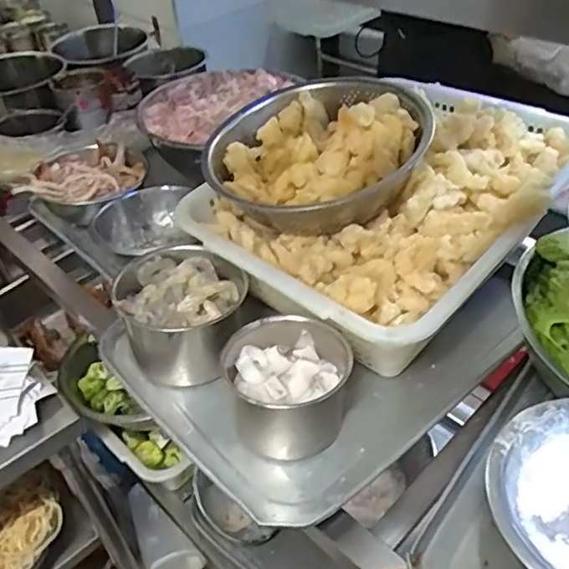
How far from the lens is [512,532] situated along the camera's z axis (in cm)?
38.6

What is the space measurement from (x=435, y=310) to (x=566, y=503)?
183 mm

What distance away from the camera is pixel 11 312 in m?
1.445

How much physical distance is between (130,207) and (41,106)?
1.368 ft

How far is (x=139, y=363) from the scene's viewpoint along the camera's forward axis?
26.04 inches

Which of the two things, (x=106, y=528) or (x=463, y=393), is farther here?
(x=106, y=528)

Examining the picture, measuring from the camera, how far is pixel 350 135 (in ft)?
2.023

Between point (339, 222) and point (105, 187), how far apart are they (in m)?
0.422

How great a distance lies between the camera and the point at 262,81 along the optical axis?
0.900m

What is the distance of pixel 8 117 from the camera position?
107.0cm

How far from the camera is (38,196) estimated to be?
865 millimetres

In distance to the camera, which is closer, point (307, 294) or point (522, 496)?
point (522, 496)

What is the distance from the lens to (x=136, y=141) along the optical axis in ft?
3.169

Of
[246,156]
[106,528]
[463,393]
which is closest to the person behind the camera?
[463,393]

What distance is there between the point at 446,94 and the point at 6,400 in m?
0.794

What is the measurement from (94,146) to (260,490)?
0.655m

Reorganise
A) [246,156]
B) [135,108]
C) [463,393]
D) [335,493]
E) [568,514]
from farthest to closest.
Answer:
[135,108] > [246,156] > [463,393] > [335,493] > [568,514]

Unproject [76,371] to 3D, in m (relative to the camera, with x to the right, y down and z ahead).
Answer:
(-0.389, 0.162, 1.076)

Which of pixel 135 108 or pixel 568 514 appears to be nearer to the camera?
pixel 568 514

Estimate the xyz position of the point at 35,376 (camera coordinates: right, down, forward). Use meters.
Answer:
(-0.393, 0.146, 0.907)

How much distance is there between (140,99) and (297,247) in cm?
50.0

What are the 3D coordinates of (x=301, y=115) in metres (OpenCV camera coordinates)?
(0.021, -0.210, 0.717)

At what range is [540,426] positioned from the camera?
440 mm
